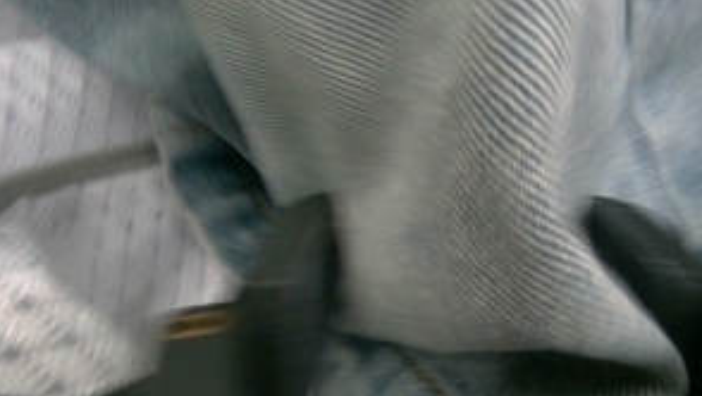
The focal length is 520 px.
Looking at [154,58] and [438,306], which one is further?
[154,58]

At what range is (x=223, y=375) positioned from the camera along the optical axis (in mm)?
64

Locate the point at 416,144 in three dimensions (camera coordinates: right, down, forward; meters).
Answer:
(0.011, -0.008, 0.081)

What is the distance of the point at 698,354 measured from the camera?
0.232ft

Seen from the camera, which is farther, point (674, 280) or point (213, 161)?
point (213, 161)

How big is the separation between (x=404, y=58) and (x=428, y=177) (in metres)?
0.019

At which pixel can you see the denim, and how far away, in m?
[464,287], 0.079 m

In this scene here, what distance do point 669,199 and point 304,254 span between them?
0.103 meters

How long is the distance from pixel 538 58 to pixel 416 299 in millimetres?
42

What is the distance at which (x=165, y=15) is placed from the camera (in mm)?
123

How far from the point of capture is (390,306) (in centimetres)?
8.8

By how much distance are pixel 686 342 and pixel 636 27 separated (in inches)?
4.14

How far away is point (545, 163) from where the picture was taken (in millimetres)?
71

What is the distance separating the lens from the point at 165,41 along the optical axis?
4.79 inches

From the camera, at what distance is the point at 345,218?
94mm

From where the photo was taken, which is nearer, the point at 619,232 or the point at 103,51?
the point at 619,232

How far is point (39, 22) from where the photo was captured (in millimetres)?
133

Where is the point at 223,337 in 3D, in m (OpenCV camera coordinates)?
(-0.017, 0.019, 0.071)
